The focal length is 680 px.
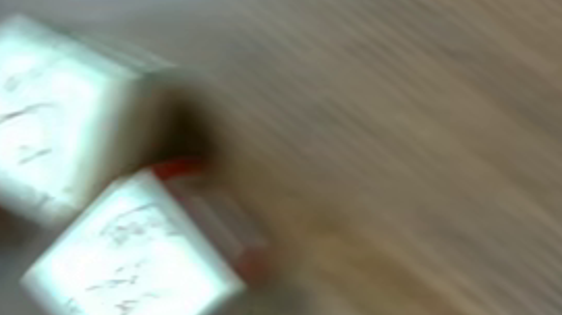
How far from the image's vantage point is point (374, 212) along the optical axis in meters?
0.148

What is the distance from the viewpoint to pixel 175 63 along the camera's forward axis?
153mm

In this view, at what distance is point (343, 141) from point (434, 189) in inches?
0.88

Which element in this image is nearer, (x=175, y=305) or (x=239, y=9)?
(x=175, y=305)

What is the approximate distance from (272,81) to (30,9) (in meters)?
0.060

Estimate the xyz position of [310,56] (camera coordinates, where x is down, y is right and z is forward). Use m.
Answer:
(-0.022, 0.007, 0.146)

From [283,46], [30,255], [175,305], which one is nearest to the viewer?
[175,305]

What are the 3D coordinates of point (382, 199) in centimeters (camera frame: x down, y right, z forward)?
(0.9, 2.2, 14.7)

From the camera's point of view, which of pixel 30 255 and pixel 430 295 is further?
pixel 30 255

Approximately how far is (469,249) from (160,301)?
0.217 feet

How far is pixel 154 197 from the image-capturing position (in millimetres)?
129

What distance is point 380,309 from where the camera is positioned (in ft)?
0.492

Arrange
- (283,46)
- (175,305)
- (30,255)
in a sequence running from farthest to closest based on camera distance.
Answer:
(30,255)
(283,46)
(175,305)

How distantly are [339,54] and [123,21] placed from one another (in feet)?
0.163

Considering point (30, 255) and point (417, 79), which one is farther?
point (30, 255)

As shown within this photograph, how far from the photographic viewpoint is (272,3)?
147 millimetres

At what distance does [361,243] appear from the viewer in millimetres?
149

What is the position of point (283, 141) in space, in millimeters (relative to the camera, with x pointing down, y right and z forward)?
(-3, 1, 150)

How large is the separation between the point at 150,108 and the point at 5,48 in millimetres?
32

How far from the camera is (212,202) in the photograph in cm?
15.4

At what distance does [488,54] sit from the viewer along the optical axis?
138mm

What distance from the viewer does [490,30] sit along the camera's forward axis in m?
0.138

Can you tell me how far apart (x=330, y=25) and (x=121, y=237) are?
6.2 cm
